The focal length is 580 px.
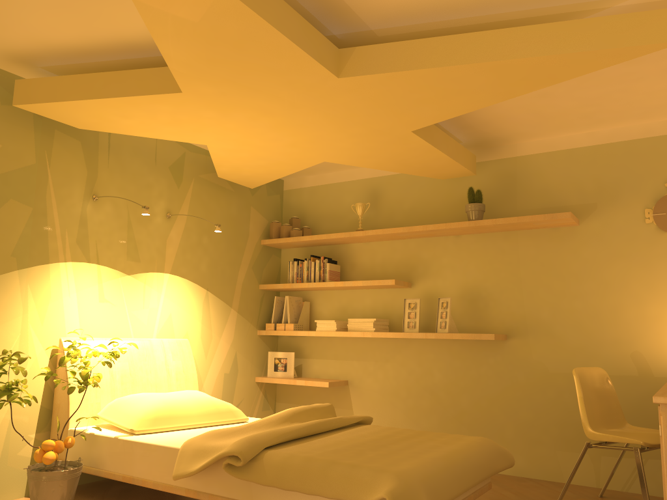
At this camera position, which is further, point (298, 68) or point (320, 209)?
point (320, 209)

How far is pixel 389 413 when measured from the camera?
15.1 feet

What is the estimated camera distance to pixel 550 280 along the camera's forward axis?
4079 millimetres

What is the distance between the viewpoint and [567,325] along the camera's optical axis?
157 inches

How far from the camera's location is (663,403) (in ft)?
7.67

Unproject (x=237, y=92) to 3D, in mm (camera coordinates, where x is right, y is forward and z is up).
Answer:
(-489, 2941, 804)

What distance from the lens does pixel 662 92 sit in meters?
3.41

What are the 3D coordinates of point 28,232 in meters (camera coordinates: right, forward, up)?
(-1.78, 3.36, 0.10)

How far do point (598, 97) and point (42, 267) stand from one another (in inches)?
138

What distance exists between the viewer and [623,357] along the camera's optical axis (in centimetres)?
377

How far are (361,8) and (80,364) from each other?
2.33 meters

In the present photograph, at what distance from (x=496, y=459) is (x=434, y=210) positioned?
86.5 inches

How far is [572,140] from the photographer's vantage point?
13.6 feet

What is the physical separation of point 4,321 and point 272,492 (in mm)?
1856

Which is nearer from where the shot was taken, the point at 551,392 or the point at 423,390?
the point at 551,392

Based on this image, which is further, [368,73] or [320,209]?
[320,209]

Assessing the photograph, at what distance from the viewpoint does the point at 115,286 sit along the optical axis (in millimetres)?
3845

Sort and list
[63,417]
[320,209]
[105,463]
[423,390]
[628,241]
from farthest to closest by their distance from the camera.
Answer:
[320,209], [423,390], [628,241], [63,417], [105,463]

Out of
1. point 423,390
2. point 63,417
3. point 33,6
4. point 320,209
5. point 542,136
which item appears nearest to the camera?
point 33,6

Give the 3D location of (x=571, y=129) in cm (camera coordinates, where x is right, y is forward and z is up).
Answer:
(166, 403, 84)

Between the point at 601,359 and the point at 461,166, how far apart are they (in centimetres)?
161

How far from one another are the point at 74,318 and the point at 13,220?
0.70m

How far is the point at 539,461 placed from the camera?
395 centimetres
